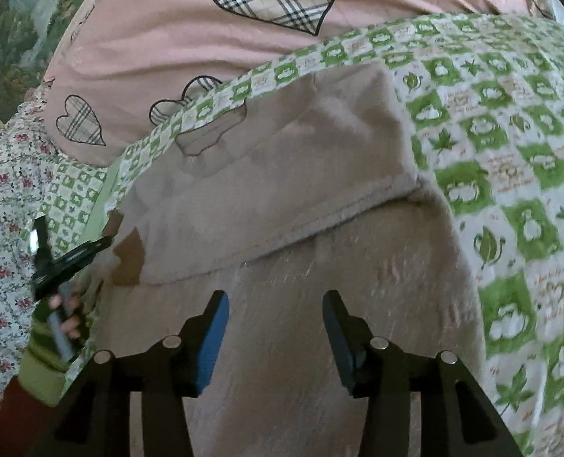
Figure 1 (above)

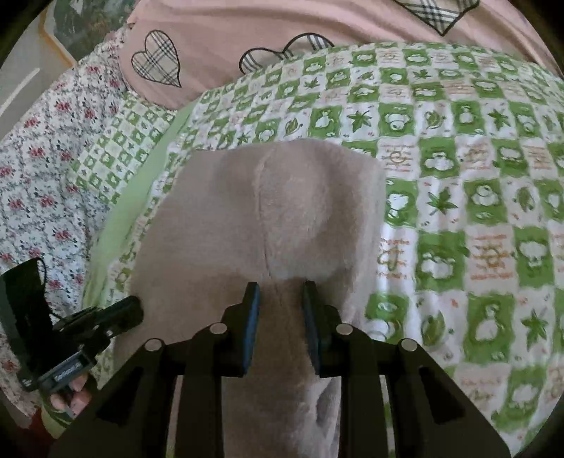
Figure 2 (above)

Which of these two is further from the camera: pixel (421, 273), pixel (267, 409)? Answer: Pixel (421, 273), by depth.
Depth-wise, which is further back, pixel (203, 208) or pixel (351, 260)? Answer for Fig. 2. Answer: Pixel (203, 208) is the more distant one.
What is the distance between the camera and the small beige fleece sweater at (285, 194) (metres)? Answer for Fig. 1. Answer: I'd estimate 0.223 metres.
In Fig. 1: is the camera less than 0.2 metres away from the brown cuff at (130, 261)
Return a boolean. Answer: false
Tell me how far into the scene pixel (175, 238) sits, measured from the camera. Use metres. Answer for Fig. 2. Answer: Its depth is about 0.170 metres.
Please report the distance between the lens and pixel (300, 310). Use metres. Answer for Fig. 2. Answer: Estimated at 0.104 metres.
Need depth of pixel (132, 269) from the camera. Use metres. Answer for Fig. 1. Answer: 0.301 metres, roughly.
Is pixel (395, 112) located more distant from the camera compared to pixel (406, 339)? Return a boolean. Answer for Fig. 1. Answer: true
